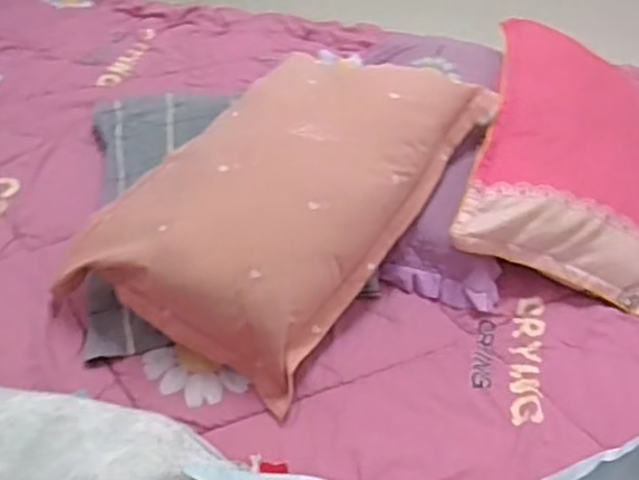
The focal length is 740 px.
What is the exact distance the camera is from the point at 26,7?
179.6 centimetres

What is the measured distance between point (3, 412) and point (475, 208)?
71.8 cm

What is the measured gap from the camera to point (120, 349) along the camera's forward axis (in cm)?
109.2

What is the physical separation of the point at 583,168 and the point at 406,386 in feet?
1.558

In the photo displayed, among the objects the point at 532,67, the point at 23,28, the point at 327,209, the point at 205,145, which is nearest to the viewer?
the point at 327,209

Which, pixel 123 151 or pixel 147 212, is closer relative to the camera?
pixel 147 212

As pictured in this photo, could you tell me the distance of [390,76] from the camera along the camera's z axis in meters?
1.168

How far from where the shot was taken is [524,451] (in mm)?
959

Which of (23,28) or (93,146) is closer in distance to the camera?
(93,146)

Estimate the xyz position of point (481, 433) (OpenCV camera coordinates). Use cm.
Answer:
(22.2, 26.5, 98.6)

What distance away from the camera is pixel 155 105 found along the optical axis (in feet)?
4.750

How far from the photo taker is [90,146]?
57.36 inches

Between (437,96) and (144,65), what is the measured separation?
765 mm

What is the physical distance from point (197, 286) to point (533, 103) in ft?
2.191

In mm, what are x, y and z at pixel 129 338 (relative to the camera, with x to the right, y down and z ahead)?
(-273, 145, 1103)

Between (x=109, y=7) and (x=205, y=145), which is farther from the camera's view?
(x=109, y=7)

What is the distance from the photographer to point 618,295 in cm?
113.4

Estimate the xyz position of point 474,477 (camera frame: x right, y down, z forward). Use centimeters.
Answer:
(20.2, 30.9, 93.5)

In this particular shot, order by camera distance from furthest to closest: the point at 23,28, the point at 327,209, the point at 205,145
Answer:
the point at 23,28 > the point at 205,145 > the point at 327,209

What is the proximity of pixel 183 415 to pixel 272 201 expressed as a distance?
1.038 feet

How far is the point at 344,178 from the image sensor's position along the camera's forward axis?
1078mm

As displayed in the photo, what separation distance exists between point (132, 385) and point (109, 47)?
0.915m

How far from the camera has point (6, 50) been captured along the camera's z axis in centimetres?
166.5
